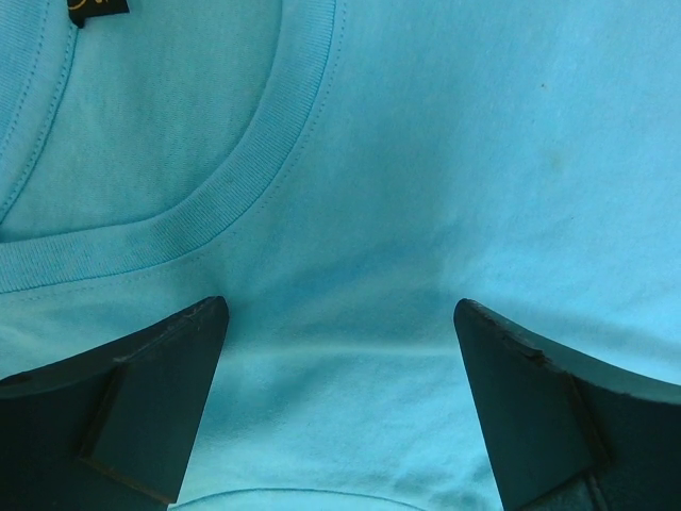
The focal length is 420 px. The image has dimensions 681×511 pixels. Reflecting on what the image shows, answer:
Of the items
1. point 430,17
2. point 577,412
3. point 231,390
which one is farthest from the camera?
point 231,390

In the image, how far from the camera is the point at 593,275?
0.159 m

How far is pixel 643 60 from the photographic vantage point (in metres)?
0.140

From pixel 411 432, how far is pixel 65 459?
126mm

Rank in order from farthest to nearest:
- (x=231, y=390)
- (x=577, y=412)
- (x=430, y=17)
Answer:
(x=231, y=390) → (x=430, y=17) → (x=577, y=412)

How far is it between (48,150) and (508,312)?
165 mm

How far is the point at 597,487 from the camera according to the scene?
69 millimetres

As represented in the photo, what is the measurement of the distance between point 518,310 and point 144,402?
131mm

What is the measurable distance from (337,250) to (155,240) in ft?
0.192

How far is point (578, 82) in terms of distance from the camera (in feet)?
0.456

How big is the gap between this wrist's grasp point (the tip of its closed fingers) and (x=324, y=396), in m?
0.033

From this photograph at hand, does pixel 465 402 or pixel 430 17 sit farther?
pixel 465 402

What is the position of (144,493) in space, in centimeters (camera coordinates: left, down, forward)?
(4.5, 5.4, 9.4)

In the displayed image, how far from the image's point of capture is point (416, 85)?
132 mm

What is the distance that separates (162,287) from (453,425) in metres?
0.121

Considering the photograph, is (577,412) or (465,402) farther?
(465,402)

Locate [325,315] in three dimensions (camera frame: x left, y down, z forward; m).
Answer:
(0.006, 0.019, 0.143)

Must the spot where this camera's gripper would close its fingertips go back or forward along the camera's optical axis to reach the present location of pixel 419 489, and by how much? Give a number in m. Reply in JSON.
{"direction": "forward", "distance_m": 0.023}

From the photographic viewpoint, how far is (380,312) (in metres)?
0.146

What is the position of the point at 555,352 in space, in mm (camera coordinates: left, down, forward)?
(-50, 22, 97)

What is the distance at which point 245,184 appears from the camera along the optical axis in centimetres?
13.3

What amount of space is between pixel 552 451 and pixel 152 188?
5.06 inches

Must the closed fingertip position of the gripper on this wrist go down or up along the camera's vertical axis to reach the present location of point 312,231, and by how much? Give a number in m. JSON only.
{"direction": "up", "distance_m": 0.028}

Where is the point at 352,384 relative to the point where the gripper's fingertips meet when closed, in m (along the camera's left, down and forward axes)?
(-0.006, 0.028, 0.006)

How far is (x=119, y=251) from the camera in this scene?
13.2 cm

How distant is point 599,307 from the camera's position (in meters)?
0.164

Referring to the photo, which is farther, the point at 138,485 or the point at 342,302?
the point at 342,302
